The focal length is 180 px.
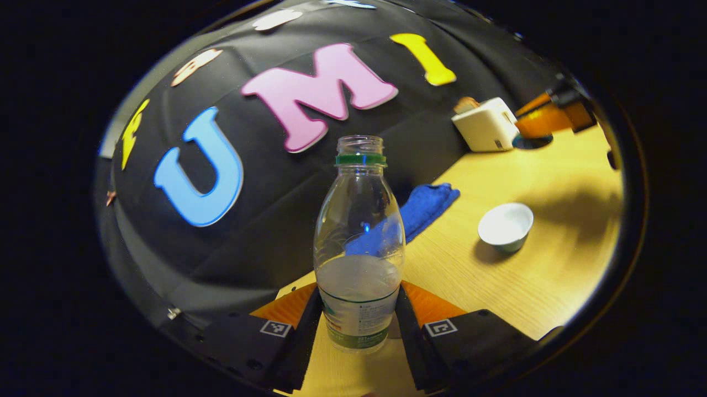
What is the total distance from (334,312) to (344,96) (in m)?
0.49

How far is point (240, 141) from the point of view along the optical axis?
1.187ft

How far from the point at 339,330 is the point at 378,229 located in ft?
0.33

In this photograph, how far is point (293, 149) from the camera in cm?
39.8

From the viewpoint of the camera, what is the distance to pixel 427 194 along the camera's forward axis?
1.532 ft

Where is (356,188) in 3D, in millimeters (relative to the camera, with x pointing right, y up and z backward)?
(-1, 8, -95)

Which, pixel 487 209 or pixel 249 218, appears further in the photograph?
pixel 249 218

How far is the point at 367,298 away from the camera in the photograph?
0.302 ft

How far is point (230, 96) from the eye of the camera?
1.025ft

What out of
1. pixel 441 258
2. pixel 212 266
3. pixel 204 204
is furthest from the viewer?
pixel 212 266

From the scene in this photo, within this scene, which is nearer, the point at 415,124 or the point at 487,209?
the point at 487,209

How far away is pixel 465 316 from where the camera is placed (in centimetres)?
6.3

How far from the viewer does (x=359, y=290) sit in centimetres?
9.2

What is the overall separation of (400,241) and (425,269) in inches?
8.63

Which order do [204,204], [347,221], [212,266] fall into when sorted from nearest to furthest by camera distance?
[347,221] < [204,204] < [212,266]

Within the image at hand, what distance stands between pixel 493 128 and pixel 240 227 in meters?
0.80

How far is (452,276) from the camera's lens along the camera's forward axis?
220mm

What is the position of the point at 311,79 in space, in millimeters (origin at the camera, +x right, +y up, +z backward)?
(-122, 365, -352)

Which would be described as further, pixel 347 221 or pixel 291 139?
pixel 291 139

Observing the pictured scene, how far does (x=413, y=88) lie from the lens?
0.43m

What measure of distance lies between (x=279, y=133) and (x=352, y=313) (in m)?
0.44

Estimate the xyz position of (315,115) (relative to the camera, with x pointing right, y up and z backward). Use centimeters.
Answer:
(-10.5, 24.3, -38.7)

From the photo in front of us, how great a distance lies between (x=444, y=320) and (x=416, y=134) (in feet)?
1.72
